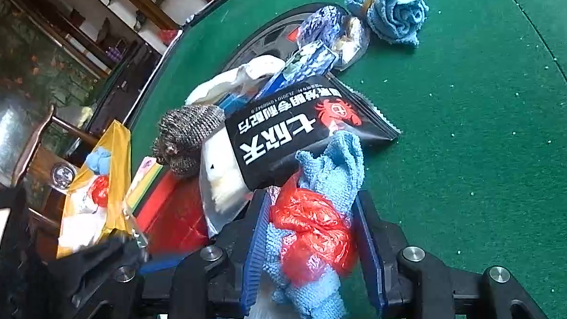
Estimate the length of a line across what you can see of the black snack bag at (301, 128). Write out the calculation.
True span ≈ 8.5 cm
Endpoints: (235, 155), (368, 102)
Span in pixels = √((368 - 235)² + (155 - 102)²) = 143 px
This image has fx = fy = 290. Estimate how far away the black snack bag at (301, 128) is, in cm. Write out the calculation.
Distance = focal length · true span / span in pixels = 290 · 8.5 / 143 = 17.2 cm
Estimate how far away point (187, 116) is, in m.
0.209
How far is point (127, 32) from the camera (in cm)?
281.3
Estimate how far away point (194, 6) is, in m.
2.633
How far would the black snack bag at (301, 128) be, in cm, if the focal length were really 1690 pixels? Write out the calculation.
Distance = focal length · true span / span in pixels = 1690 · 8.5 / 143 = 100.5 cm
